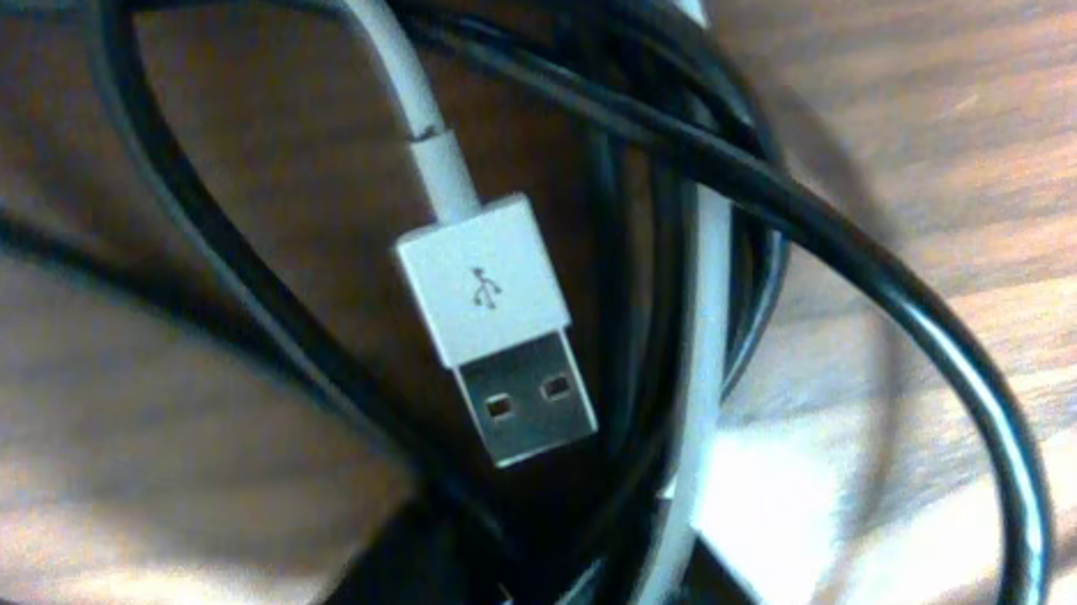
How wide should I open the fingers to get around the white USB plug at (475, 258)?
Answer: 14 mm
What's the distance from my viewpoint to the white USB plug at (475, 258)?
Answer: 73 mm
